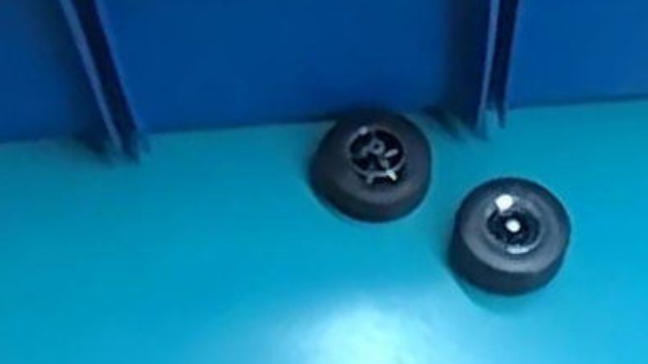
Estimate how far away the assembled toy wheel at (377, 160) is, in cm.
42.0
